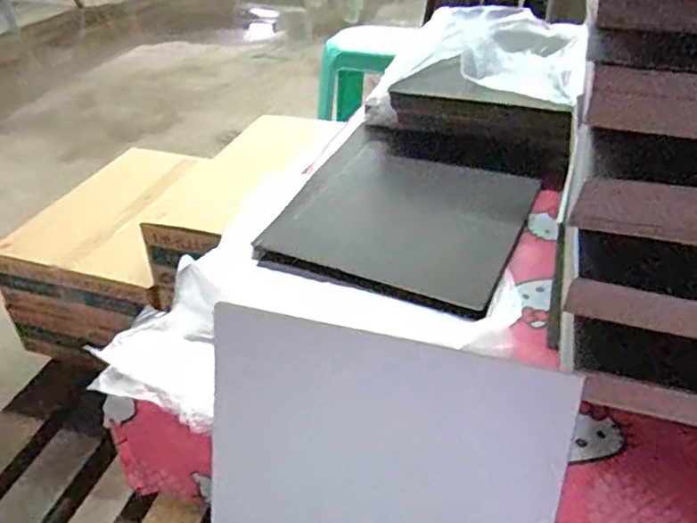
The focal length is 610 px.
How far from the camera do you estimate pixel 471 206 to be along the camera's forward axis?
2.464 feet

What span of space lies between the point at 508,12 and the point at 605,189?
676mm

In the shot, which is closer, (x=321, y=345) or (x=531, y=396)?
(x=531, y=396)

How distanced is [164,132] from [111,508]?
6.306 feet

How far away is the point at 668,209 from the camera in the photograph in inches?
15.27

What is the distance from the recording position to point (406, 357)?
415mm

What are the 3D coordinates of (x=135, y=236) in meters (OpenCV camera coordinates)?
(-0.466, -0.054, 1.335)

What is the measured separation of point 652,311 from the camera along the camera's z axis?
1.344ft

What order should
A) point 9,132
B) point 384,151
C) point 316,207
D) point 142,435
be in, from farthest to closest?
point 9,132 > point 384,151 > point 316,207 > point 142,435

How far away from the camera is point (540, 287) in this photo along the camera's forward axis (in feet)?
2.058

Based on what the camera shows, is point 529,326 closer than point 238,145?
Yes

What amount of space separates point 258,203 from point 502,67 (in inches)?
17.03

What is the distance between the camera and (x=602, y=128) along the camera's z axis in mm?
370

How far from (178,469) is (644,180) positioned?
440 millimetres

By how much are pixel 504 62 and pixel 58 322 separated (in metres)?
1.041

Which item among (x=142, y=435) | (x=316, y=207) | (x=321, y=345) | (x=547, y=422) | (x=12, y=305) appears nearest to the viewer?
(x=547, y=422)

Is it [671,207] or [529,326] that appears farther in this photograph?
[529,326]

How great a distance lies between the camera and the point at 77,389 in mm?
1291

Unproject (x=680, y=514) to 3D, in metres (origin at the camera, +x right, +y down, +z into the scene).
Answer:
(0.226, 0.172, 0.414)

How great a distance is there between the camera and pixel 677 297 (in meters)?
0.402

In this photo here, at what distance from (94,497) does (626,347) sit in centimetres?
100.2

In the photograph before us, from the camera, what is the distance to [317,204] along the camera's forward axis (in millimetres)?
735

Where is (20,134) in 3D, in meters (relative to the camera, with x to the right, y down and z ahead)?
(-1.378, -0.534, 2.561)
